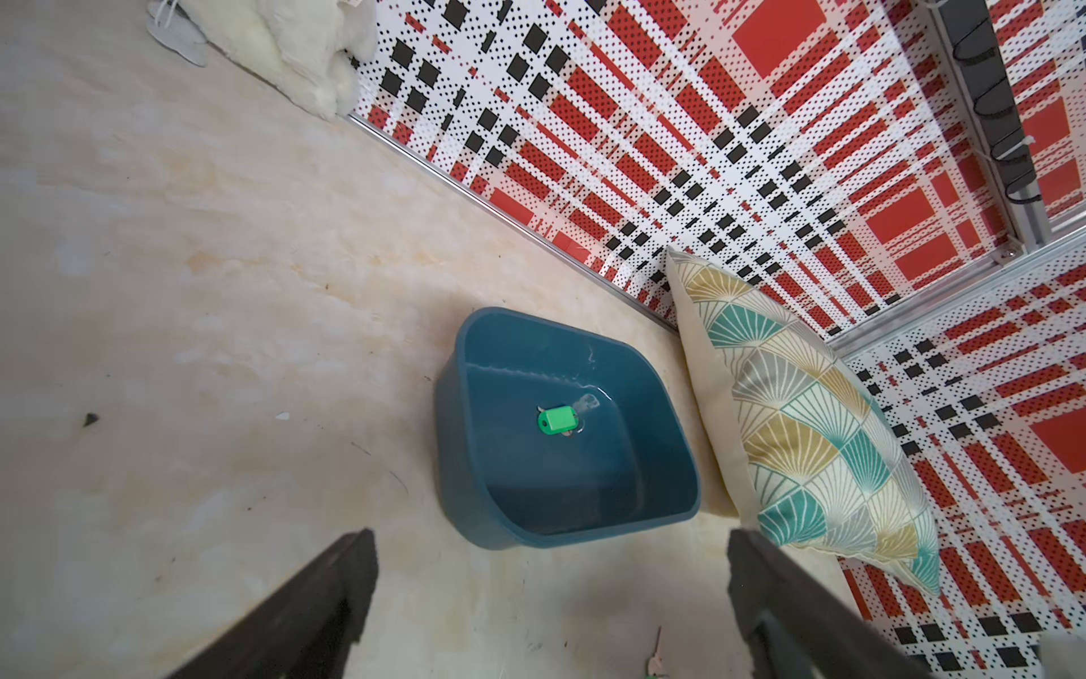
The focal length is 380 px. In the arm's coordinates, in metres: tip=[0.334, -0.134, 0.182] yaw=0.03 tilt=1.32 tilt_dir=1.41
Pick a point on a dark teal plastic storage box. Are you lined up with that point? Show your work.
Dark teal plastic storage box: pixel (533, 489)
Going straight down, the gripper lands at: (337, 648)
Gap right in the image ≈ 0.114 m
Gap up in the image ≈ 0.107 m
Image right, in the arm's axes = (cos(yaw), sin(yaw)) = (cos(0.03), sin(0.03)) = (1.000, 0.030)
Image up, in the arm's axes = (-sin(yaw), cos(yaw)) = (-0.030, 1.000)
Move = gap right × image right + gap up × image up = 0.114 × (1.000, 0.030) + 0.107 × (-0.030, 1.000) = (0.111, 0.110) m
Target = tip + move = (0.334, -0.134) + (0.111, 0.110) = (0.445, -0.024) m
Distance to move = √(0.111² + 0.110²) = 0.156 m
Lined up (within 0.02 m)? 0.156 ≥ 0.02, so no
